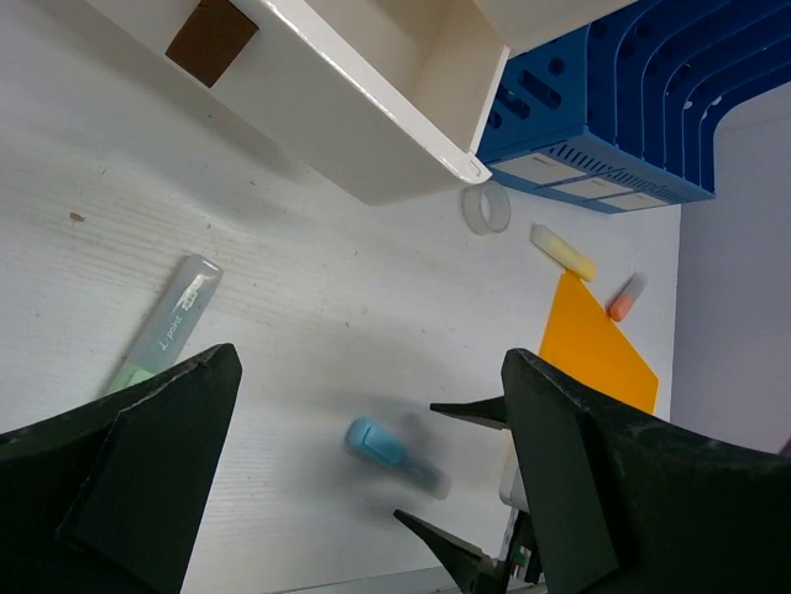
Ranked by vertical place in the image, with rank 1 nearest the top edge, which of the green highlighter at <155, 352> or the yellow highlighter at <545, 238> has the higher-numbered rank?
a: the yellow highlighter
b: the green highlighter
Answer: b
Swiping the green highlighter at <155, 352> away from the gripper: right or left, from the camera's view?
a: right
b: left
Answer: b
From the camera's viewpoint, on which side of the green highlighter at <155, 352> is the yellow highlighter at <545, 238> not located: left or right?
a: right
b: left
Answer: b
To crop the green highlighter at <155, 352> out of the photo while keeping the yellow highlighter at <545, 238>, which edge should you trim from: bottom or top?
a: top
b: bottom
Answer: b
